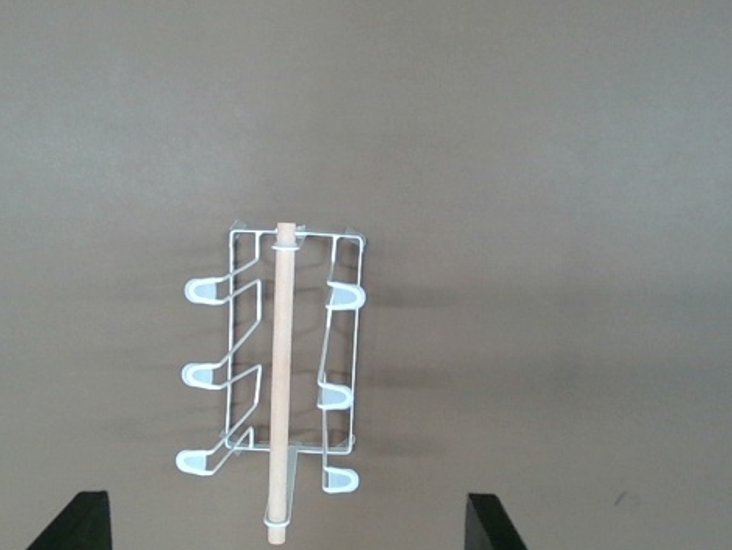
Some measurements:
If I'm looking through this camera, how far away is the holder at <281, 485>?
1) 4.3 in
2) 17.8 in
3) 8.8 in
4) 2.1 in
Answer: 2
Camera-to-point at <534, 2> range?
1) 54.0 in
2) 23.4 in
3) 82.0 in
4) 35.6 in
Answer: 2
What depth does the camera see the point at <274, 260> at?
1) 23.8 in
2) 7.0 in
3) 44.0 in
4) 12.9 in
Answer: 1
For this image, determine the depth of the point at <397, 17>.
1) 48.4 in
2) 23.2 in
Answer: 2
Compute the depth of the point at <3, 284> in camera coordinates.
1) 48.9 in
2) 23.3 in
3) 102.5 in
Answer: 2
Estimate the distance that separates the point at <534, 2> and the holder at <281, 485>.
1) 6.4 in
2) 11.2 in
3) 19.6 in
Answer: 3
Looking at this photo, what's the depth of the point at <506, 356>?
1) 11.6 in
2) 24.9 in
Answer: 2
